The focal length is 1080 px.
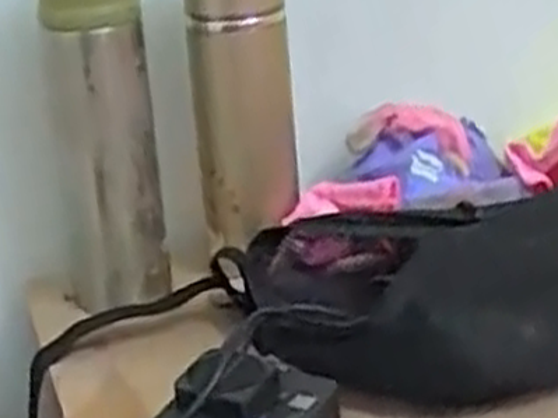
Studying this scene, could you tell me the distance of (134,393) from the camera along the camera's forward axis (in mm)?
621

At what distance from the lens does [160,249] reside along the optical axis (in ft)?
2.34

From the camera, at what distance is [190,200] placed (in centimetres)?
100.6

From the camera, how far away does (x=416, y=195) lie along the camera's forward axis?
29.08 inches

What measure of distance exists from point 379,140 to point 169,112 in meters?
0.20

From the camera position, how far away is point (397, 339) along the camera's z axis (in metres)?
0.62

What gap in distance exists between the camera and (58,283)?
29.83 inches

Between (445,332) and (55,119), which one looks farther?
(55,119)

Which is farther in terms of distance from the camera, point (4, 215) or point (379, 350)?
point (4, 215)

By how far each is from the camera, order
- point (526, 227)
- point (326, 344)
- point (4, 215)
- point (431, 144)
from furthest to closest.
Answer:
point (4, 215) > point (431, 144) > point (526, 227) > point (326, 344)

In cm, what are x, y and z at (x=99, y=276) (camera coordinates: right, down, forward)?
(-11.9, 4.5, 72.1)

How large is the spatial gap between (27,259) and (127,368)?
375 mm

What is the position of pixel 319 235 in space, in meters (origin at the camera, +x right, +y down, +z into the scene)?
(0.026, 0.017, 0.705)

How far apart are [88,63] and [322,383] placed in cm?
25.1

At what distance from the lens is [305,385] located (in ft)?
1.75

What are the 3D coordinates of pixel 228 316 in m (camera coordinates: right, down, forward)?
(-0.033, 0.071, 0.708)

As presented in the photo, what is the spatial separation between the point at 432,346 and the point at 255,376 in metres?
0.14

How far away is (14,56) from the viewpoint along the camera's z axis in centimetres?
72.8

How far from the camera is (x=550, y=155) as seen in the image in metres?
0.77

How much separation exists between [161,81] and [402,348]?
34.6 cm

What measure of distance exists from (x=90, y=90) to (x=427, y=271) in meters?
0.24

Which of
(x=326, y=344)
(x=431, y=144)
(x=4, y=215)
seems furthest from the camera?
(x=4, y=215)
